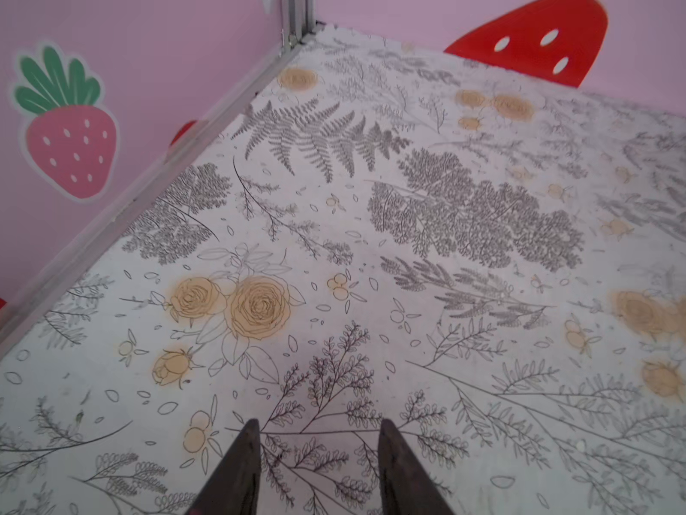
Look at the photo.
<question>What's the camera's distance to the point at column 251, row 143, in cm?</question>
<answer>24.6cm</answer>
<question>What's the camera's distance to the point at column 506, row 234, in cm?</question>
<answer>21.0cm</answer>
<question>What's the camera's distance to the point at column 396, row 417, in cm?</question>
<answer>14.5cm</answer>
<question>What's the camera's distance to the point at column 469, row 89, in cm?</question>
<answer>31.1cm</answer>
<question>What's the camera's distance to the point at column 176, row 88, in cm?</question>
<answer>25.7cm</answer>
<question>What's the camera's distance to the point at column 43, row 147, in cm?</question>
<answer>18.7cm</answer>
